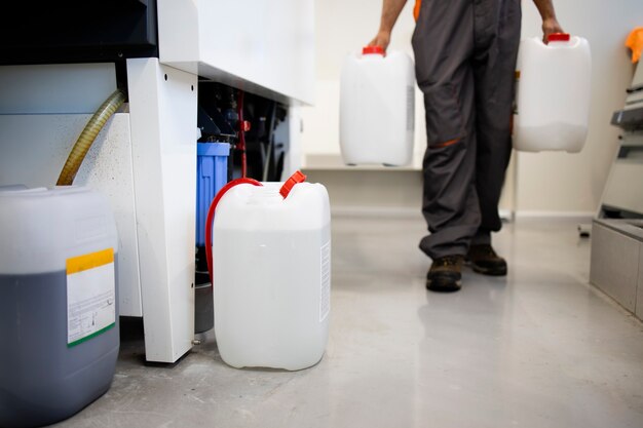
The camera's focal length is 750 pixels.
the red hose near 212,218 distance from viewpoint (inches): 67
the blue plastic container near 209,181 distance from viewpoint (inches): 72
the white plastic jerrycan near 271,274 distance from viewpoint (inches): 62
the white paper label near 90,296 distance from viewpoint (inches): 56
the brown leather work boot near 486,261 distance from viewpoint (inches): 100
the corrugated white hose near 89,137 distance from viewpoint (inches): 60
